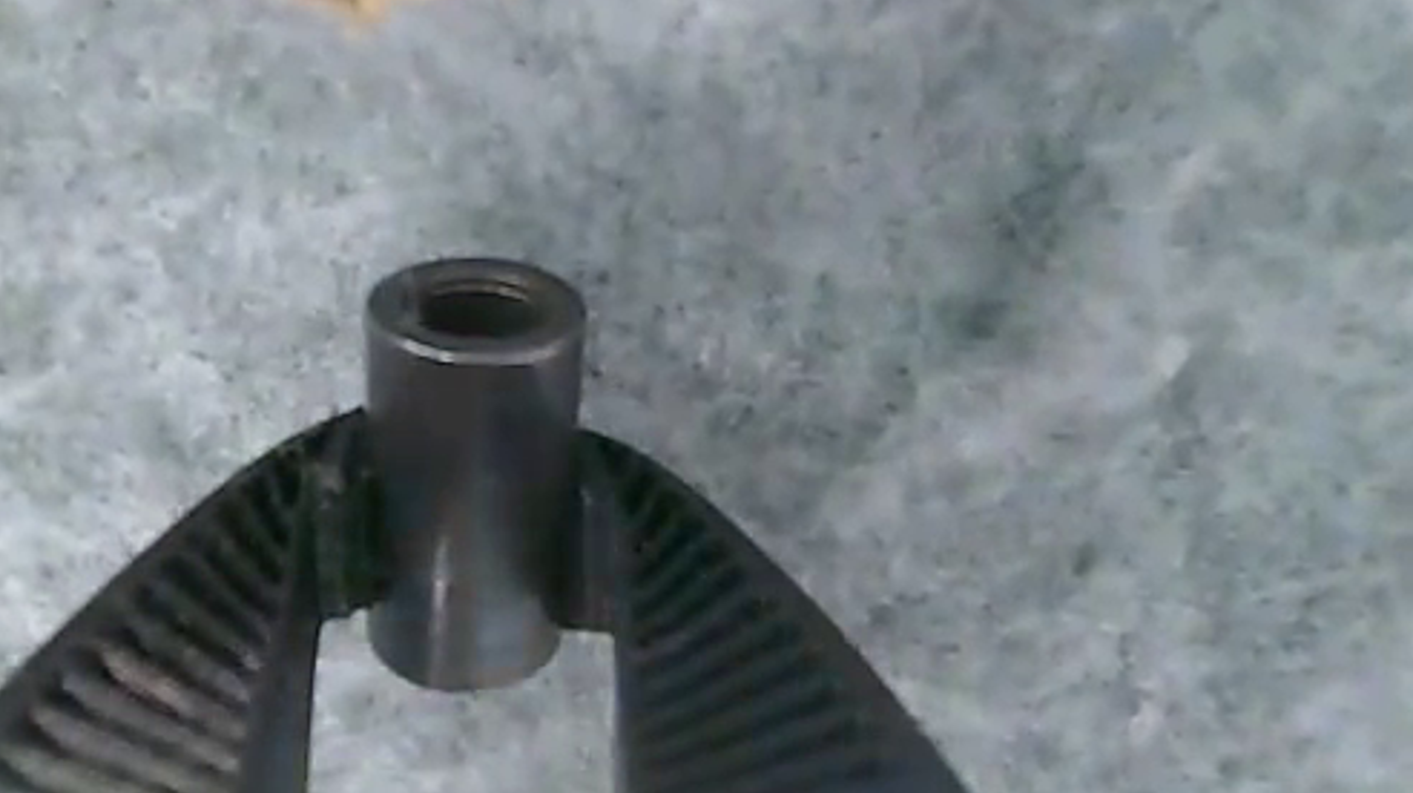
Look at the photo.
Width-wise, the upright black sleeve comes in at 1.8 cm.
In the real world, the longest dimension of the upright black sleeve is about 3.8 cm.
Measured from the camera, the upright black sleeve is 10.5 cm away.
